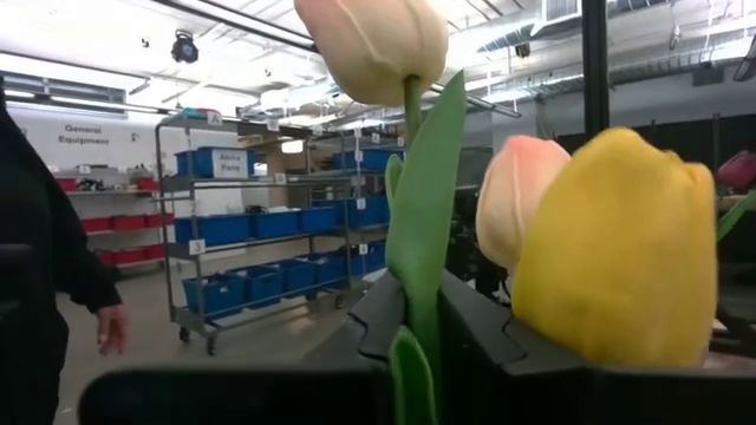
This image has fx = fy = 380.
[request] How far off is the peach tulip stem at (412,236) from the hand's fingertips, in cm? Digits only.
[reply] 2.2
